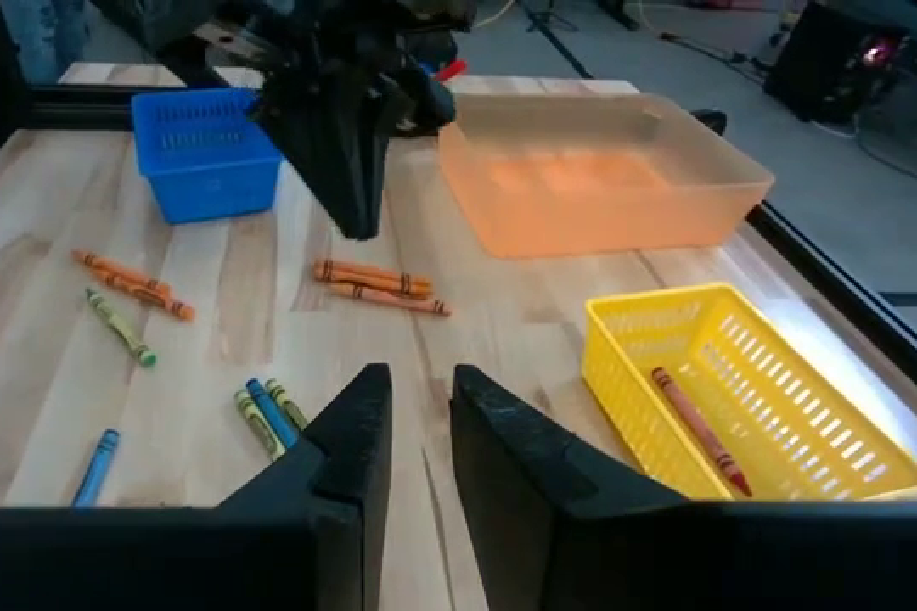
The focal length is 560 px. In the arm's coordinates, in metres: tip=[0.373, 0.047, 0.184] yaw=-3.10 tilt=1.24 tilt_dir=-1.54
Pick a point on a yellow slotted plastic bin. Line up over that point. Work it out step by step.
Yellow slotted plastic bin: pixel (814, 455)
Where the gripper would land: below the picture
Offset right in the picture ≈ 0.243 m
Offset up in the picture ≈ 0.111 m
Picture right, in the arm's axes = (cos(yaw), sin(yaw)) = (cos(-3.10), sin(-3.10)) = (-0.999, -0.042)
Picture up, in the arm's axes = (-sin(yaw), cos(yaw)) = (0.042, -0.999)
Move = offset right * picture right + offset up * picture up = 0.243 * (-0.999, -0.042) + 0.111 * (0.042, -0.999) = (-0.238, -0.121) m
New position = tip + move = (0.373, 0.047) + (-0.238, -0.121) = (0.135, -0.074) m
Distance to move = sqrt((-0.238)^2 + (-0.121)^2) = 0.267 m
Lined up before moving (within 0.02 m)? 0.267 >= 0.02, so no
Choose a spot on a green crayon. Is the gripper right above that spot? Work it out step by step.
Green crayon: pixel (141, 353)
Where the gripper would land: below the picture
Offset right in the picture ≈ -0.155 m
Offset up in the picture ≈ 0.180 m
Picture right, in the arm's axes = (cos(yaw), sin(yaw)) = (cos(-3.10), sin(-3.10)) = (-0.999, -0.042)
Picture up, in the arm's axes = (-sin(yaw), cos(yaw)) = (0.042, -0.999)
Move = offset right * picture right + offset up * picture up = -0.155 * (-0.999, -0.042) + 0.180 * (0.042, -0.999) = (0.162, -0.173) m
New position = tip + move = (0.373, 0.047) + (0.162, -0.173) = (0.535, -0.126) m
Distance to move = sqrt(0.162^2 + (-0.173)^2) = 0.237 m
Lined up (within 0.02 m)? 0.237 >= 0.02, so no
